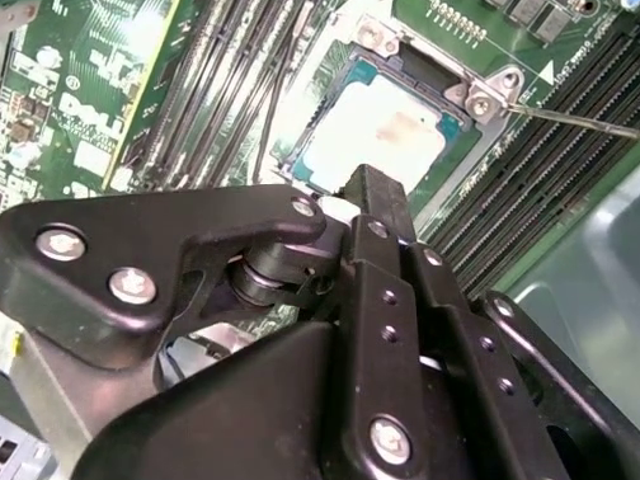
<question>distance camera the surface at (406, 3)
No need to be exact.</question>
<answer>Looks like 17 cm.</answer>
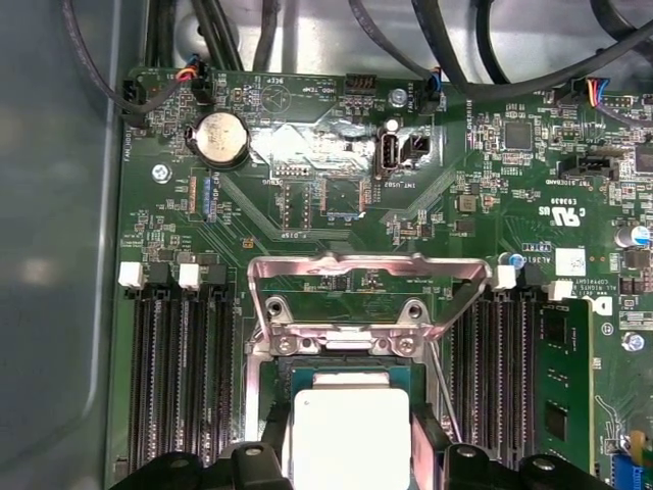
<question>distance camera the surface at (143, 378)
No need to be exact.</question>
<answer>Looks like 15 cm.</answer>
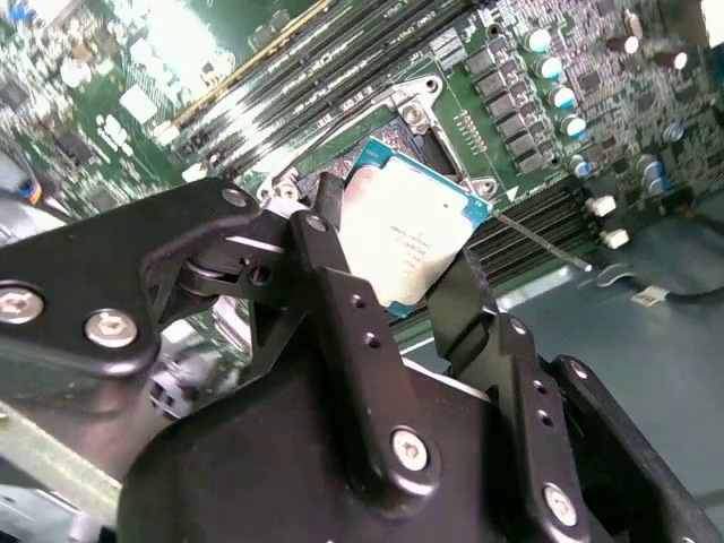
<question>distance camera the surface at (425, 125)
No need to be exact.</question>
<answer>Looks like 20 cm.</answer>
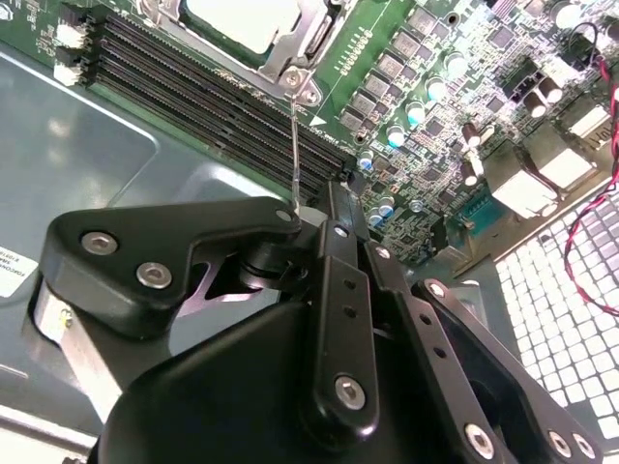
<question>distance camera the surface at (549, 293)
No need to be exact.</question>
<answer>Looks like 16 cm.</answer>
